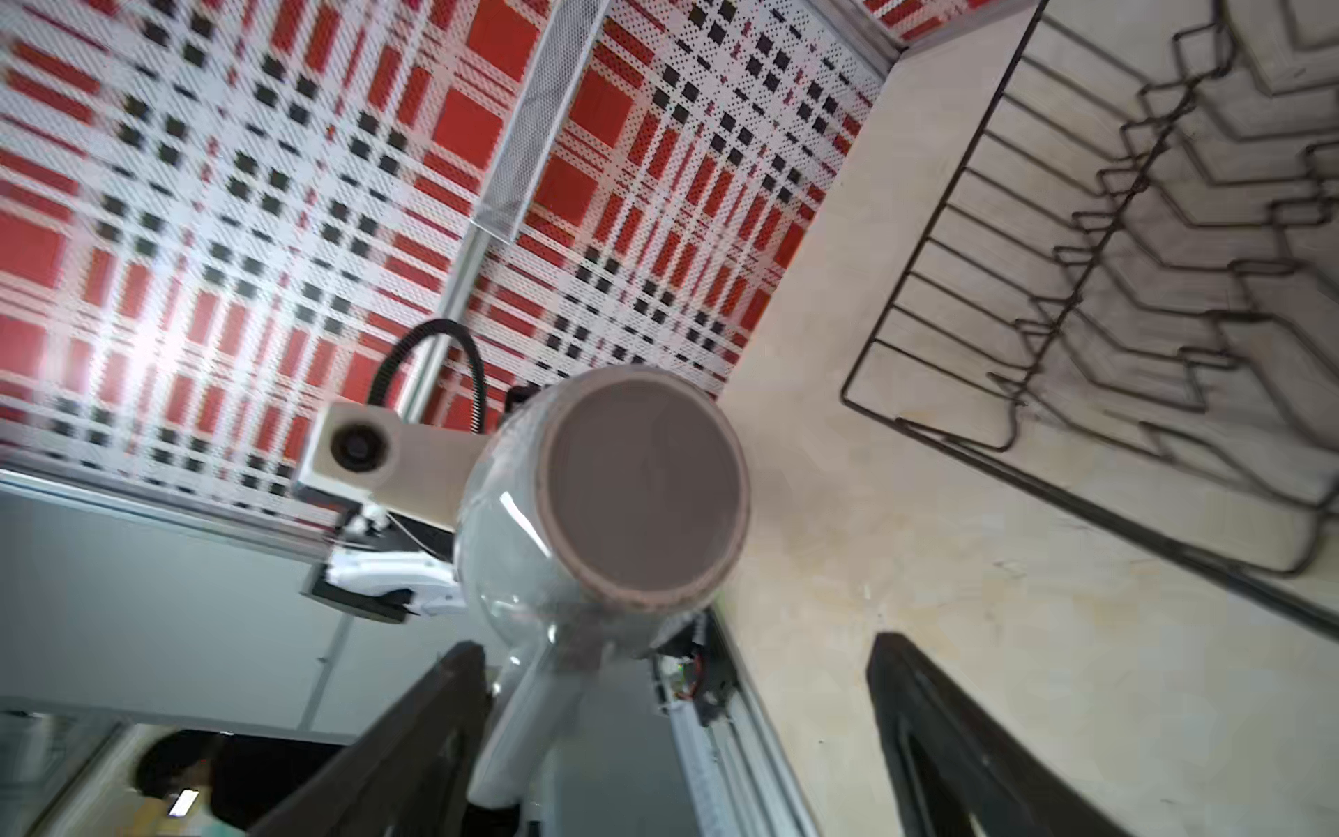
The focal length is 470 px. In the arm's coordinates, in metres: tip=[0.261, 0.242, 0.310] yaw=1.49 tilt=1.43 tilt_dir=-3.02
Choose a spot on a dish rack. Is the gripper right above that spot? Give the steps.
Dish rack: pixel (1104, 341)
Going straight down, the gripper lands at: (1222, 830)
Gap right in the image: about 0.106 m (as if seen from straight overhead; perspective puts the point's pixel left of the landing spot)
Gap up in the image: about 0.227 m
Image right, in the arm's axes = (cos(yaw), sin(yaw)) = (cos(1.49), sin(1.49)) = (0.081, 0.997)
Image up, in the arm's axes = (-sin(yaw), cos(yaw)) = (-0.997, 0.081)
Move = gap right * image right + gap up * image up = 0.106 * (0.081, 0.997) + 0.227 * (-0.997, 0.081) = (-0.218, 0.124) m
New position = tip + move = (0.261, 0.242) + (-0.218, 0.124) = (0.043, 0.366) m
Distance to move = sqrt((-0.218)^2 + 0.124^2) = 0.251 m
Lined up (within 0.02 m)? 0.251 >= 0.02, so no
